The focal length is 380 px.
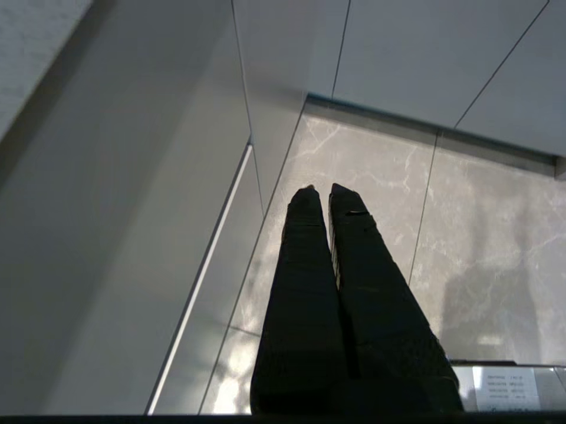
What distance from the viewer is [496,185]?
0.988 metres

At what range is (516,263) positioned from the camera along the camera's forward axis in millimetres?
921

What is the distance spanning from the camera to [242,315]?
34.49 inches

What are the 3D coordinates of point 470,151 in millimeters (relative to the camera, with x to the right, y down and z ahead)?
(500, -163, 1018)

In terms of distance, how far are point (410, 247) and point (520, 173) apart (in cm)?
37.3

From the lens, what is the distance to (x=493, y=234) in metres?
0.946

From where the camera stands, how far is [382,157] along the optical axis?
3.325 feet

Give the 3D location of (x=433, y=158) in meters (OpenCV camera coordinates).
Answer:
(0.398, -0.143, 1.013)

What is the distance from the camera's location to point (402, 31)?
2.422 feet

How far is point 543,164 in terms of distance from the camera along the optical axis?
1006mm

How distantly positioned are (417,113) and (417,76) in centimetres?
12.1

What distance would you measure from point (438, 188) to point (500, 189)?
160 mm

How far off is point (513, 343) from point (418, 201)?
0.392 meters

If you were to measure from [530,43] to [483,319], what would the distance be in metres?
0.589

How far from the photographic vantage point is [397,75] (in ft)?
2.764

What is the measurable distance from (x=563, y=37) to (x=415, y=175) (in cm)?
42.3

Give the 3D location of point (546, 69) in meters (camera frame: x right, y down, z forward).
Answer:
(0.499, -0.270, 0.721)

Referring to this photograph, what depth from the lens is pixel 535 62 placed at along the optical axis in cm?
71.5
